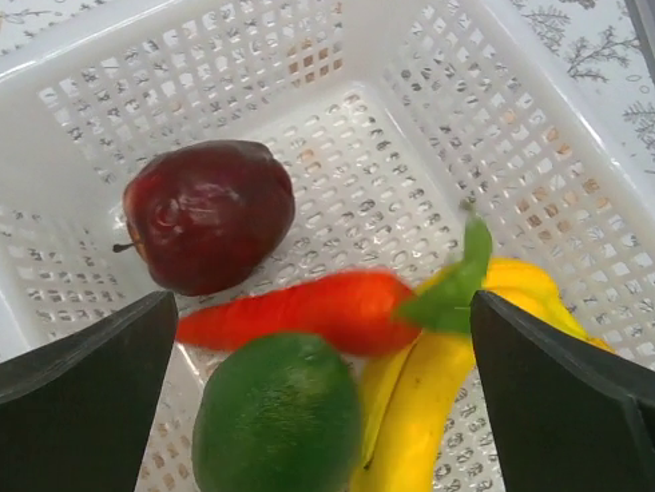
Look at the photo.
If you crop this photo from the bottom edge upward, is the red apple the last of the two to be cut away, compared with the green round fruit seen at (277, 435)?

yes

Sweeping your eyes across from the right edge, would the red apple be seen before or after the midpoint?

after

Which side should I shove the red apple from, left or right, so it slides out of the frame across the closer side edge?

right

If you index the photo as a matrix with rows counted from the top, does the green round fruit seen at (277, 435) sit in a later row than the red apple?

yes

